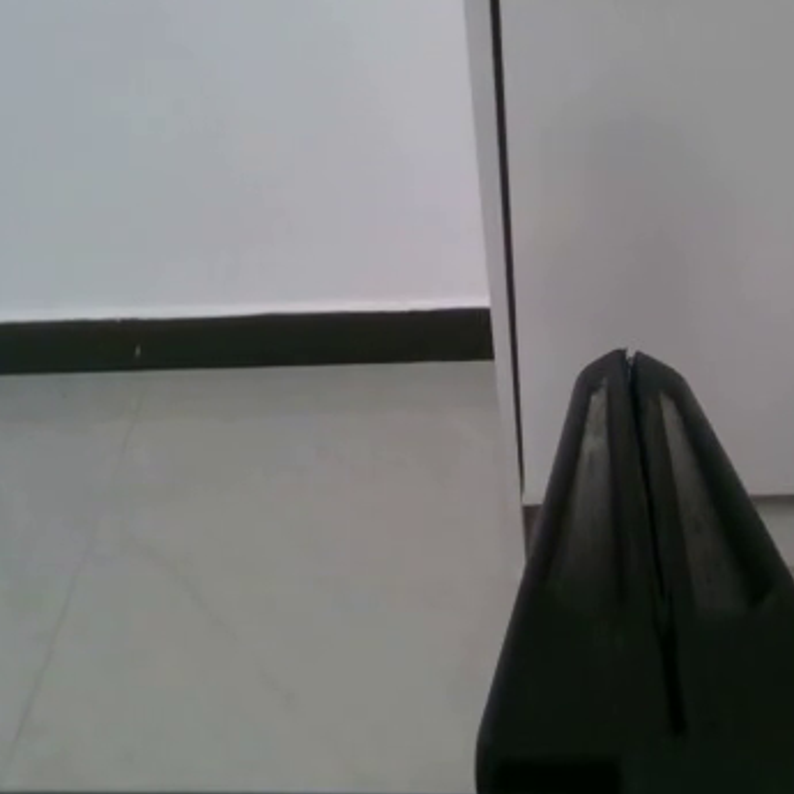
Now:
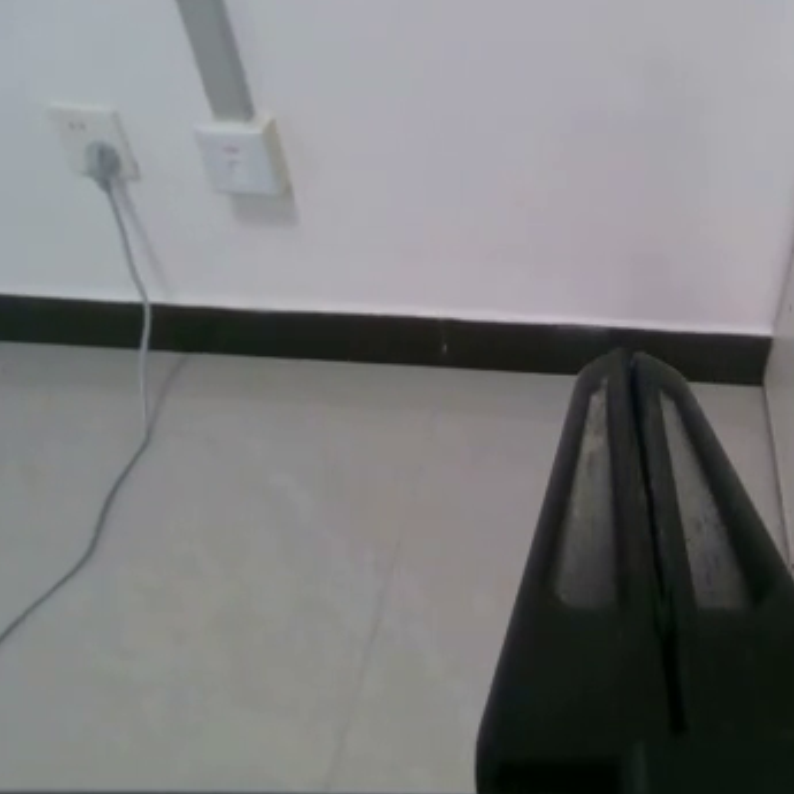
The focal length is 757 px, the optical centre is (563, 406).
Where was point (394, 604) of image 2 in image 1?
[41, 682]
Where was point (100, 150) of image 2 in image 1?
out of view
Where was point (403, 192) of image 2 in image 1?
out of view
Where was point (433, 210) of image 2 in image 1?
[46, 193]
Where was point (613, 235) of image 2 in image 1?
[281, 207]
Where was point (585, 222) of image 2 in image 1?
[241, 194]
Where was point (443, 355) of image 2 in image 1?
[127, 360]
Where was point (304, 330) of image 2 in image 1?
out of view
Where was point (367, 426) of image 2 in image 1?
[35, 456]
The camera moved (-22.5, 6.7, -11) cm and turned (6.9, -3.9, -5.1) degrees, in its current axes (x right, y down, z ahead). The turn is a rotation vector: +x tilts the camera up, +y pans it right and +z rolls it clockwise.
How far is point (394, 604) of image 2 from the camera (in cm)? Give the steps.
In image 1: (41, 682)
Lens distortion: small
Corrected for the turn = (41, 682) rotated by (-6.9, 3.9, 5.1) degrees = (65, 728)
Shift in x = 65 - 394 = -329 px
Pixels from centre = 65 - 563 = -498 px
Depth = (focal length * move right - pixels from centre * move ahead) / shift = (757 * (-22.5) - (-498) * (-11)) / (-329) = (-17032.5 - 5478) / (-329) = -22510.5 / (-329) = 68.4 cm
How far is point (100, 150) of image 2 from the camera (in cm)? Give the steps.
In image 1: out of view, so can't triangulate
Depth by eye ~ 72.2 cm
